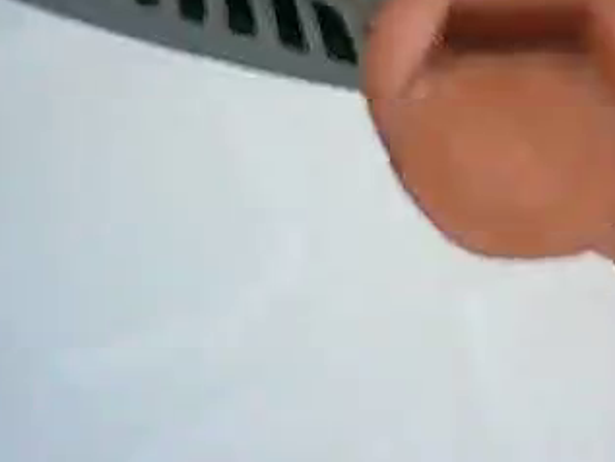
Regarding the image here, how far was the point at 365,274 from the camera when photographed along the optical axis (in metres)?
0.26

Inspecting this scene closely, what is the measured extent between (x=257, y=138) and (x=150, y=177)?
0.03m

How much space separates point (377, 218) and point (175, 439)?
3.28 inches

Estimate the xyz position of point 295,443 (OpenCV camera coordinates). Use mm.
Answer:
(-3, 59, 252)

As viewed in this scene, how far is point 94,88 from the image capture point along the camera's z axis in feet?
0.82

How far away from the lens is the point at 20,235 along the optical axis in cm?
24.2

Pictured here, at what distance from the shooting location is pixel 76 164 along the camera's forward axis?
246 millimetres

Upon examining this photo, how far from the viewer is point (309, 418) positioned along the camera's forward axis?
0.25m

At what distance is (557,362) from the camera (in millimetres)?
268

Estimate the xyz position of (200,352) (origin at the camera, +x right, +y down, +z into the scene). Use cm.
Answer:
(-2.9, 3.3, 24.9)

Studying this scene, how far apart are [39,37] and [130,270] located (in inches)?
2.76

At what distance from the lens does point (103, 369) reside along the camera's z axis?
0.24 m

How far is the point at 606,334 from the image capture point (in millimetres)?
271

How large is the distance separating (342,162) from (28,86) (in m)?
0.09

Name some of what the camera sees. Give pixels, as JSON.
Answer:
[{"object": "copper bolt", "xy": [534, 94]}]
